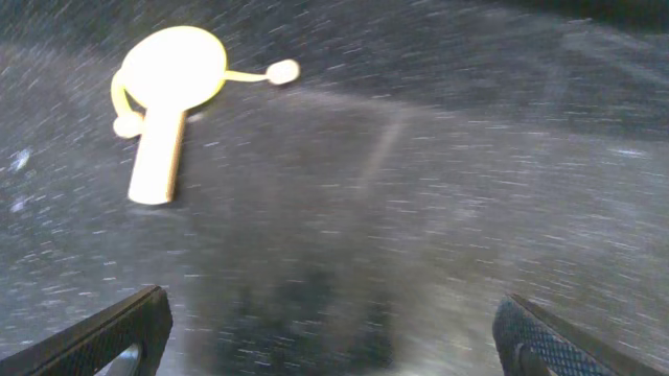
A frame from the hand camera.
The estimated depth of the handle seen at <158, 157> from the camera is 16.1 centimetres.
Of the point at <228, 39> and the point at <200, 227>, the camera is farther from the point at <228, 39>.
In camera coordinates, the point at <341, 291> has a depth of 16.8 centimetres.
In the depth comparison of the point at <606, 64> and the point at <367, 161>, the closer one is the point at <367, 161>.
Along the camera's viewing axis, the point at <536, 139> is 19.9 centimetres out.
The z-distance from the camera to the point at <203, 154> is 18.0 centimetres.
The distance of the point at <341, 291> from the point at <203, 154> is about 10.1 centimetres.
